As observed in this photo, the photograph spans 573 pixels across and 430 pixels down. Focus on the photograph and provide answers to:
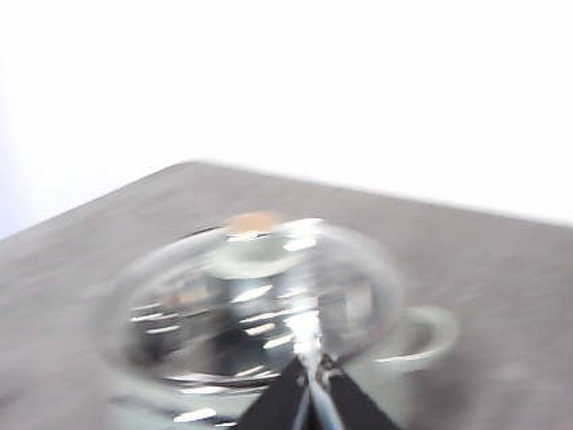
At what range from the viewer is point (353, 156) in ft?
3.237

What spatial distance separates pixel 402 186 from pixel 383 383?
1.855 feet

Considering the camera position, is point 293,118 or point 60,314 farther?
point 293,118

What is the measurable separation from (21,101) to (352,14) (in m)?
0.838

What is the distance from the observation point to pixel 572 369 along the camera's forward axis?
550mm

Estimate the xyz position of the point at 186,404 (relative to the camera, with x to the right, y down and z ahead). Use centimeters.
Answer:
(-6.4, 12.2, 38.9)

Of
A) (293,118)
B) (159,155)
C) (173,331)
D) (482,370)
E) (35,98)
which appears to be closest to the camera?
(173,331)

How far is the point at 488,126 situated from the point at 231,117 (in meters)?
0.458

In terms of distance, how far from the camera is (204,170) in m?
1.116

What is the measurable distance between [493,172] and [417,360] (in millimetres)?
514

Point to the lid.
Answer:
(254, 293)

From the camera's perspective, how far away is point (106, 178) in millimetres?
1347

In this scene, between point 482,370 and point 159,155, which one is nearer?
point 482,370

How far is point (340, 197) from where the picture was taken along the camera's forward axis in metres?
0.950

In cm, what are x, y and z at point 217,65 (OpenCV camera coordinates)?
(-11.6, -25.4, 106.8)

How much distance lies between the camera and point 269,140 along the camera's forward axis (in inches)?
42.23

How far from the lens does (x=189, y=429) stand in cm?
39.0

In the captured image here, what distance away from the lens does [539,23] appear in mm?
751
